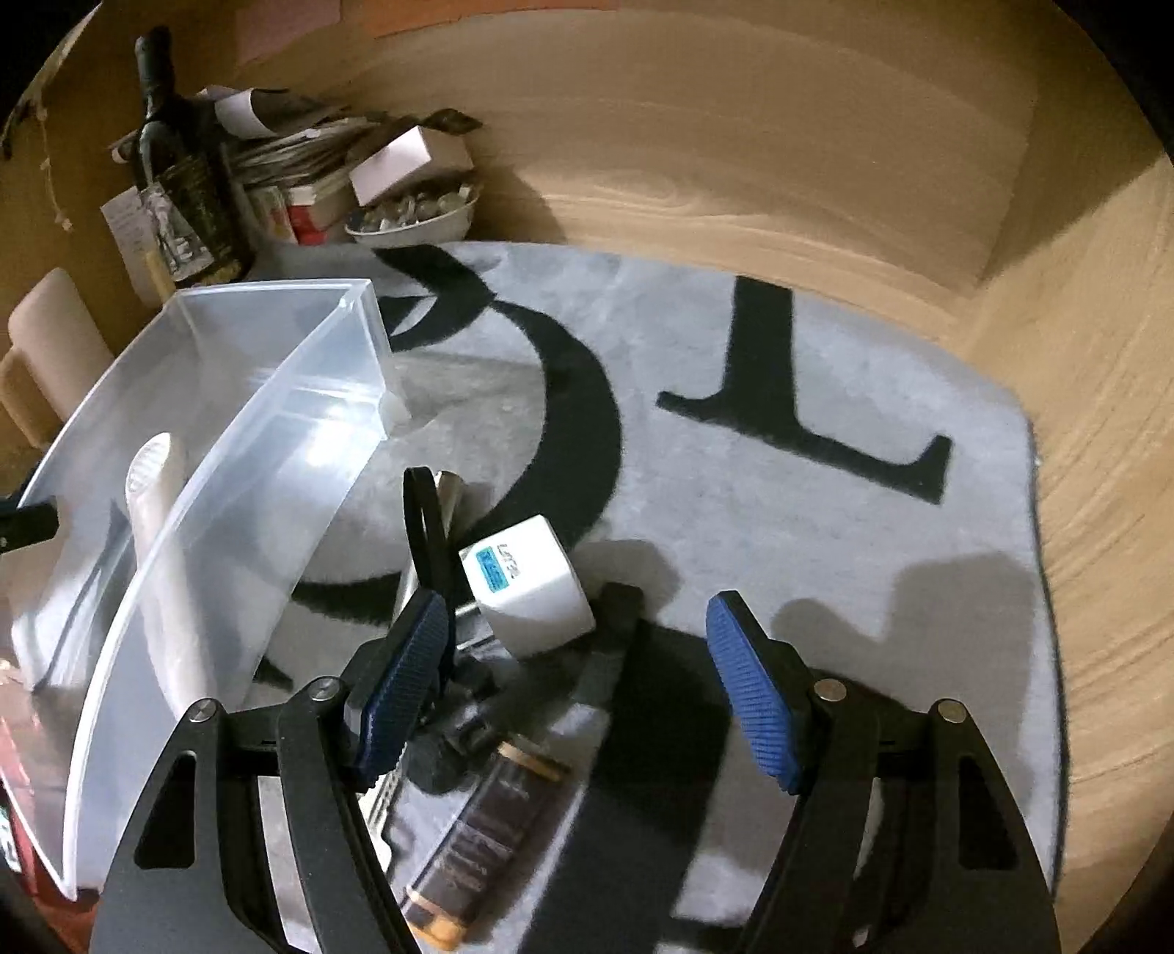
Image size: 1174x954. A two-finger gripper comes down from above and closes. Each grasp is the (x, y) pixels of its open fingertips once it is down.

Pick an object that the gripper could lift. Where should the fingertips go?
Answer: [[458, 636], [598, 576]]

